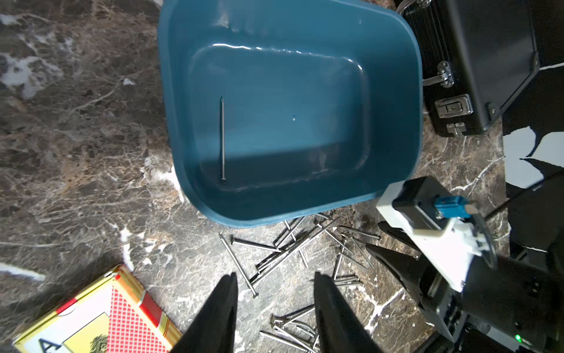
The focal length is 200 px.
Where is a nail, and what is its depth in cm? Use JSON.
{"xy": [222, 238], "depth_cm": 20.1}
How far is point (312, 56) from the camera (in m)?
0.231
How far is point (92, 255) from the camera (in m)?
0.162
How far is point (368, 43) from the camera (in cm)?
22.5
